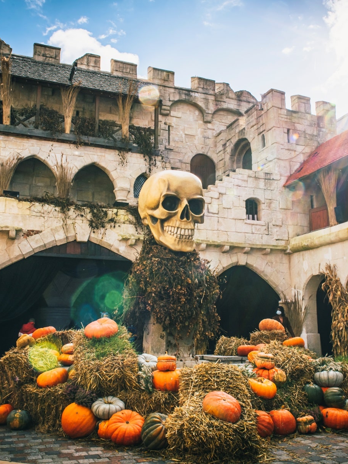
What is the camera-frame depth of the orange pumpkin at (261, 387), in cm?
376.8
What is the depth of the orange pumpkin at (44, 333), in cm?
483.6
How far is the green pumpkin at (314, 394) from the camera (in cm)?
400.0
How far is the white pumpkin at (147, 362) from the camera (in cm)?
407.0
